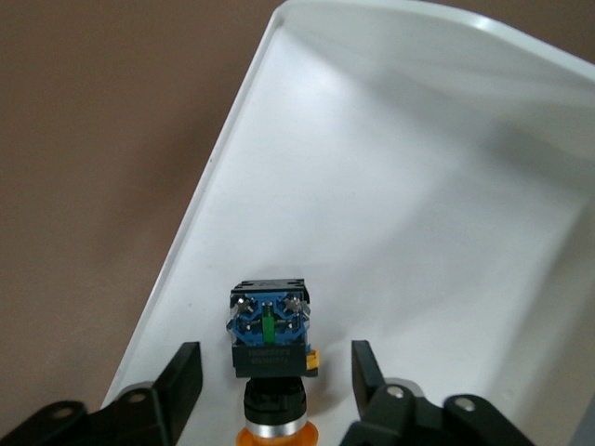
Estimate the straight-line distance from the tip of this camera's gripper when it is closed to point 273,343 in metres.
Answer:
0.008

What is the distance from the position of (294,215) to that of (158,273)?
0.27 m

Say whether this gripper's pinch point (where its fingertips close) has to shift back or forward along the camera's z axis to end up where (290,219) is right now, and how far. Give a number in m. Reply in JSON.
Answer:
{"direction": "forward", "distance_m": 0.025}

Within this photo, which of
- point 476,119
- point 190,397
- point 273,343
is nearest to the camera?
point 190,397

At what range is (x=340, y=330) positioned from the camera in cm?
19.1

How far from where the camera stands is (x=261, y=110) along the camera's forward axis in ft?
0.61

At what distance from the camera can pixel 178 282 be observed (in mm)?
192

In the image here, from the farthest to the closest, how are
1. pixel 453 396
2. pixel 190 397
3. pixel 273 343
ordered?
pixel 273 343, pixel 190 397, pixel 453 396

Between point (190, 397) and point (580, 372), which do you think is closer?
point (190, 397)

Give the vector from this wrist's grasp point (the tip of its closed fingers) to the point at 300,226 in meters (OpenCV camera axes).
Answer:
(0.011, -0.059, 0.025)

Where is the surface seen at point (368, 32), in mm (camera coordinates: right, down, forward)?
(30, -85, 157)

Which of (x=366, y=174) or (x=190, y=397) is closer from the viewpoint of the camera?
(x=190, y=397)

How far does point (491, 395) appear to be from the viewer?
18.8cm

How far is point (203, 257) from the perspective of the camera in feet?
0.62

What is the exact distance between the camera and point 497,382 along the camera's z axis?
18.9 centimetres

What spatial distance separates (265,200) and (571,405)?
17.8cm

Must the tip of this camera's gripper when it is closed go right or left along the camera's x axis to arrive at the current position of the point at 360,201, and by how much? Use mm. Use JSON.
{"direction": "right", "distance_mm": 42}

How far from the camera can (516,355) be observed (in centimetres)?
18.7

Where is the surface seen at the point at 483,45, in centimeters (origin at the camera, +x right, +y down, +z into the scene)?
(6.7, -6.5, 12.9)

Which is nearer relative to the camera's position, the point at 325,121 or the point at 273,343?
the point at 273,343

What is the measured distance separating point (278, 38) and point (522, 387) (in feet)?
0.72

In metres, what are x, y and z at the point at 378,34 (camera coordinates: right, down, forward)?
(0.034, -0.082, 0.155)

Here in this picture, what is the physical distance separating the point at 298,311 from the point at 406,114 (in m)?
0.11

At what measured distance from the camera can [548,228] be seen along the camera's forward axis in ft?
0.61

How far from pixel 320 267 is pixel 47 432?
0.417 feet

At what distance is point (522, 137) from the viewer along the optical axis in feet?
0.59

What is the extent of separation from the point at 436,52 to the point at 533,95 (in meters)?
0.04
